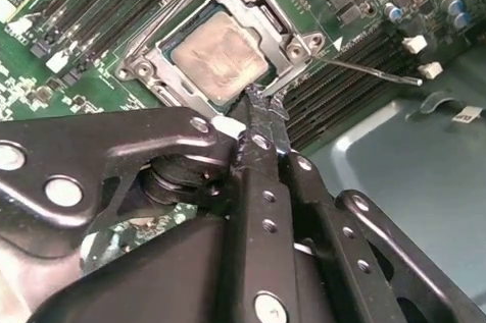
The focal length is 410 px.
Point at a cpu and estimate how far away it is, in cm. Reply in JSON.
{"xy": [215, 59], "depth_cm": 21.9}
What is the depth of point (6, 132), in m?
0.07
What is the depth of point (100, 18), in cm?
20.8
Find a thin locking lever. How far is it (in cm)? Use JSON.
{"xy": [400, 79], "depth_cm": 23.7}
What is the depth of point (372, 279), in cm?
8.0
